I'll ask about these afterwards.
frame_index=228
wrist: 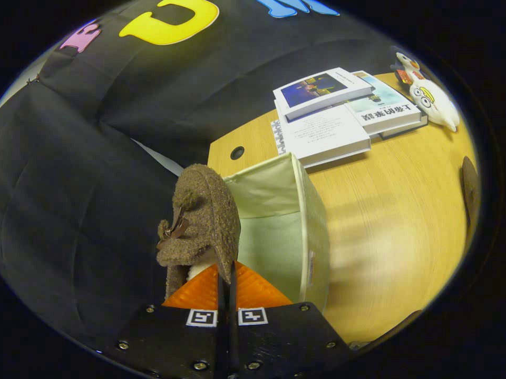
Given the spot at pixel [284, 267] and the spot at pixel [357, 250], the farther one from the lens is the spot at pixel [284, 267].
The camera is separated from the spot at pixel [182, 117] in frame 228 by sixty-four centimetres.
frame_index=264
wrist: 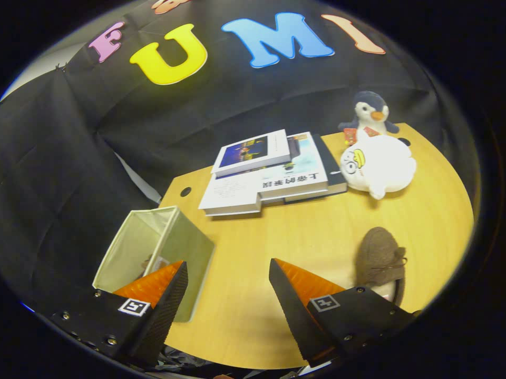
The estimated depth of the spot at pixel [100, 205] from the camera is sixty-seven centimetres.
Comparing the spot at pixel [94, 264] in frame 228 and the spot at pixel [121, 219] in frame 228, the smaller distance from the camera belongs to the spot at pixel [94, 264] in frame 228.
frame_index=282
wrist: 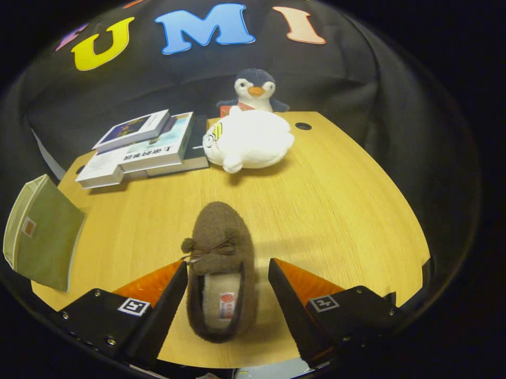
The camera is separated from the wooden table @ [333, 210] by twenty-eight centimetres.
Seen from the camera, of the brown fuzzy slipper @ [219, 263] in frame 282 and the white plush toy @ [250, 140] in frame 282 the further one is the white plush toy.
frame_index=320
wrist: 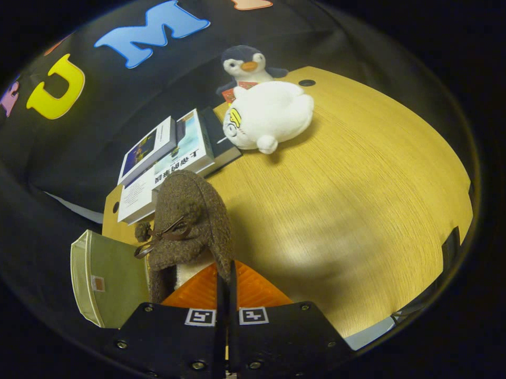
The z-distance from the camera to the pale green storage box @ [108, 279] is twenty centimetres.
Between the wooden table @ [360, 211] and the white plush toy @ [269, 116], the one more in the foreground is the wooden table.
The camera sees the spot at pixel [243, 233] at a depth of twenty-eight centimetres.
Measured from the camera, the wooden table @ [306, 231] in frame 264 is thirty-four centimetres away.
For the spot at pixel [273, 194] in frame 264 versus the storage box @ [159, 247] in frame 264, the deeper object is the spot at pixel [273, 194] in frame 264.
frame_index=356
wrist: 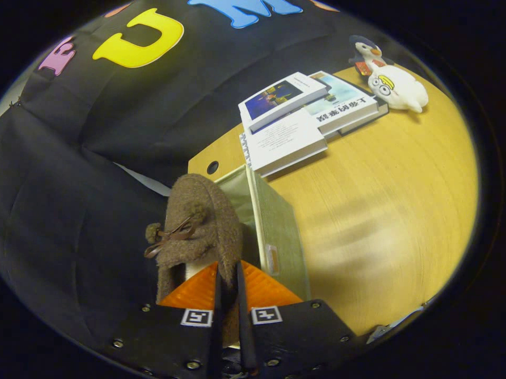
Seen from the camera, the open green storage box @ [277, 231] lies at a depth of twenty-one centimetres.
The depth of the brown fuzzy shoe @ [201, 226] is sixteen centimetres.
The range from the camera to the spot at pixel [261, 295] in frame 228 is nine centimetres.
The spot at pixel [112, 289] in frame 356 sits forty-three centimetres from the camera.
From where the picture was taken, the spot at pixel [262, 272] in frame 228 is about thirty centimetres away.
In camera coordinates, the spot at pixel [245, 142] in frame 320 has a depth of thirty-two centimetres.
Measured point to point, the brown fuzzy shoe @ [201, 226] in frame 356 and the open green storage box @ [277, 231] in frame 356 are ten centimetres apart.
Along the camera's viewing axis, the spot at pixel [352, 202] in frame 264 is thirty-five centimetres out.
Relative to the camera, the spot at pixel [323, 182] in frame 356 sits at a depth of thirty-two centimetres.
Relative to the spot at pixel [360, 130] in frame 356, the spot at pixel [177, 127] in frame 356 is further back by thirty-three centimetres.
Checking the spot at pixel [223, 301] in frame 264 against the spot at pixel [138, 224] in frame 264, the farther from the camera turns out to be the spot at pixel [138, 224] in frame 264.
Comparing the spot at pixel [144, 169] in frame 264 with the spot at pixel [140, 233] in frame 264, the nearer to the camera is the spot at pixel [140, 233] in frame 264.
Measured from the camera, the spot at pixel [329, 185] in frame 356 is thirty-two centimetres away.
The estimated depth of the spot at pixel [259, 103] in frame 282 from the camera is thirty-six centimetres.
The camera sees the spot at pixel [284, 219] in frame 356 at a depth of twenty-six centimetres.
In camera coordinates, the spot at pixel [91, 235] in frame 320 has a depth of twenty-two centimetres.
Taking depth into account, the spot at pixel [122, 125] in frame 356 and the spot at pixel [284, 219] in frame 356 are seventy-nine centimetres apart.
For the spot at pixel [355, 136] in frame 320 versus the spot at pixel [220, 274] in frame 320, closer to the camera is the spot at pixel [220, 274] in frame 320.
